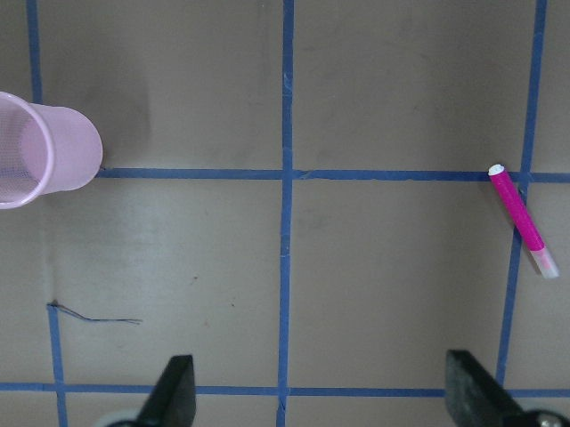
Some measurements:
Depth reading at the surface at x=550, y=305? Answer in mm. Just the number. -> 434
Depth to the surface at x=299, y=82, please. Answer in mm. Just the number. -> 397
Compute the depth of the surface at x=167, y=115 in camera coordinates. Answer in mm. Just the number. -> 404
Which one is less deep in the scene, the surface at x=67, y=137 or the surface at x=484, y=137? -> surface at x=67, y=137
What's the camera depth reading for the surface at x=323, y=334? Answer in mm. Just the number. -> 442
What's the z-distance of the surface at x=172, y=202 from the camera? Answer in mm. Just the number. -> 418
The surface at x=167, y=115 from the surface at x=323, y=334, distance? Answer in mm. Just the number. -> 276
